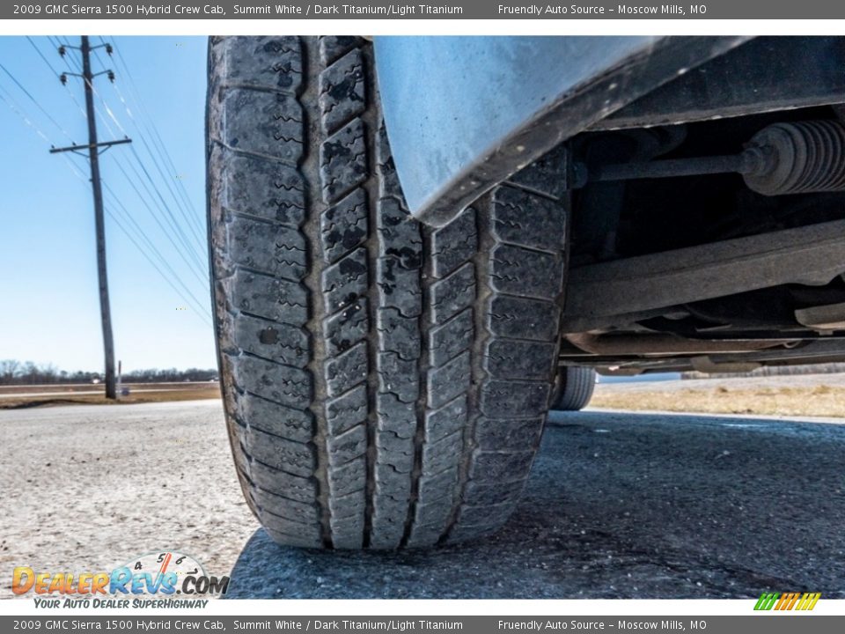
Depth check: is the surface at [516, 148] in front of the surface at [376, 410] from the camera's point of view?

Yes

Estimate depth: the tire at pixel [365, 312].

0.533m, roughly.

Give me the difference in range between the surface at [338, 205] and the surface at [718, 71], the first being farther.

Roughly 0.113m farther from the camera.

How far would I have to move to get from the surface at [718, 71] to the tire at pixel [365, 312] in a straight line?

Close to 0.291m.

Report the point-to-point distance between the surface at [338, 205] and the surface at [376, 410].

Approximately 0.167m.

